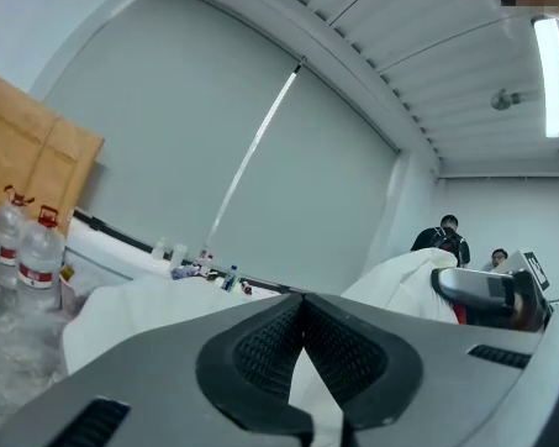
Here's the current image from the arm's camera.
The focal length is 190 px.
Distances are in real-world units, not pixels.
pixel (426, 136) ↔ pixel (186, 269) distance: 3.46 m
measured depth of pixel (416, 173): 2.29 m
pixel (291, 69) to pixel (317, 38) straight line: 0.43 m
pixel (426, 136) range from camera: 2.16 m
